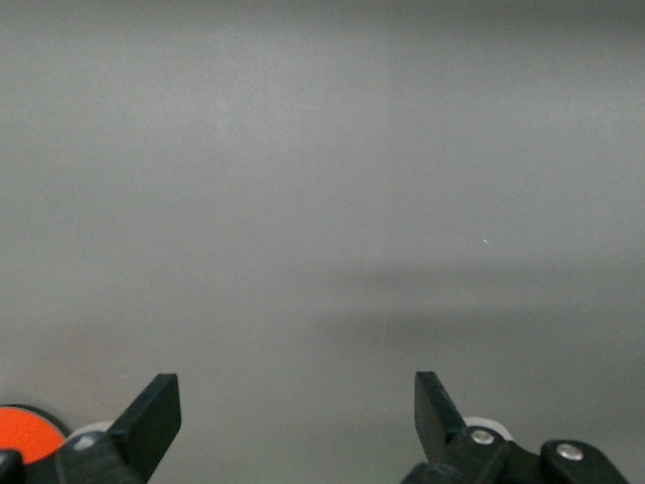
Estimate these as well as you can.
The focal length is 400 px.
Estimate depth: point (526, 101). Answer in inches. 20.1 inches
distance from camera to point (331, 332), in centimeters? 56.6 centimeters
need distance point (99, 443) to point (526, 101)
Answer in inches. 22.3 inches
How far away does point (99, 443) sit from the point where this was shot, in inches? 4.2 inches
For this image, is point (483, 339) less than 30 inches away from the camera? yep
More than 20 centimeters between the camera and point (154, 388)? nope
